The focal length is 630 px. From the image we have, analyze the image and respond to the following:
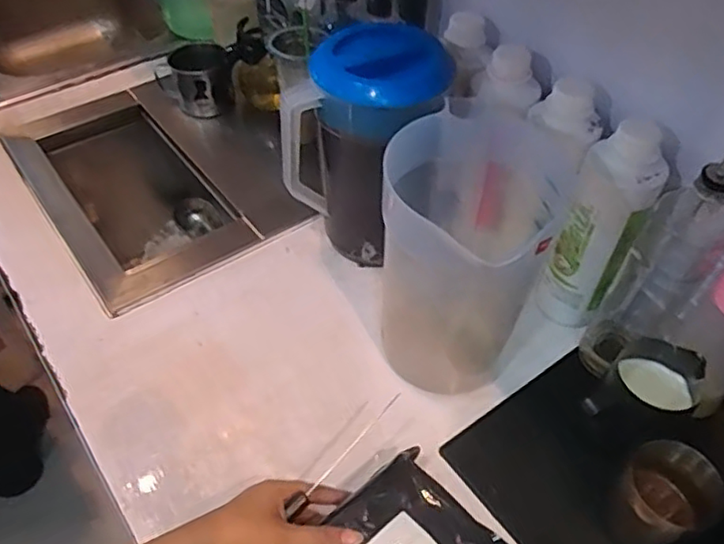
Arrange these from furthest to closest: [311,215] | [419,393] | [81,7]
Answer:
1. [81,7]
2. [311,215]
3. [419,393]

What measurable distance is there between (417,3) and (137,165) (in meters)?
0.675

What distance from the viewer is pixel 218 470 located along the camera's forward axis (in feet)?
2.104

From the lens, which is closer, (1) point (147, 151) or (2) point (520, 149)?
(2) point (520, 149)

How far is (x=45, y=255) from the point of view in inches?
33.21

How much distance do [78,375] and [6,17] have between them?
3.655 ft

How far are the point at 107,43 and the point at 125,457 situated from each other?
120.3cm

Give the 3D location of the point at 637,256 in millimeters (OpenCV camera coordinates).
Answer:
(275, -15, 628)

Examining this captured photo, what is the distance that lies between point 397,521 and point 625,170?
38.4 centimetres

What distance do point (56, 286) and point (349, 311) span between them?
1.235ft

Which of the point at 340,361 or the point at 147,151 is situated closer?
the point at 340,361

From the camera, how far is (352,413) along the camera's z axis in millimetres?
686

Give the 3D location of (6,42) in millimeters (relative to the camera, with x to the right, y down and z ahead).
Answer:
(-825, -533, 1459)

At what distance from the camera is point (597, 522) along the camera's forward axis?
589 millimetres

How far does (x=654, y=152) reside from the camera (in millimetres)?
587

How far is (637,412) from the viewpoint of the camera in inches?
22.72

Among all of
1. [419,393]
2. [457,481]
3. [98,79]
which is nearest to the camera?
[457,481]

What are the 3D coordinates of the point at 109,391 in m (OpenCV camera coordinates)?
(-0.282, 0.134, 0.701)

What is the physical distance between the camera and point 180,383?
28.09 inches

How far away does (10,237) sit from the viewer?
876 millimetres

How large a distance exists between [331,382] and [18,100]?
774 millimetres

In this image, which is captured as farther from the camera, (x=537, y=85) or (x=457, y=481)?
(x=537, y=85)

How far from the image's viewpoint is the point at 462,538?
1.692 feet
